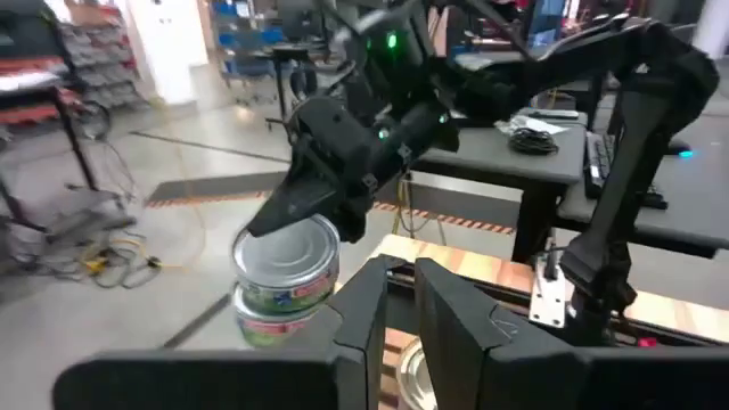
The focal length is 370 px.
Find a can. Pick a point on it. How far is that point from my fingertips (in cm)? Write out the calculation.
Where the fingertips would meet: pixel (401, 273), depth ≈ 11.0 cm
Can: pixel (287, 261), depth ≈ 28.1 cm
Ahead = object depth − fingertip depth = 28.1 − 11.0 = 17.1 cm
Right of the fingertips ≈ -7.1 cm
Down from the fingertips ≈ 2.1 cm
Distance = √(ahead² + right² + down²) = √(17.1² + (-7.1)² + 2.1²) = 18.6 cm
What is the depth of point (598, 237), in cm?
50.3
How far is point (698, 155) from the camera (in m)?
1.075
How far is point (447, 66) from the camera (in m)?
0.315
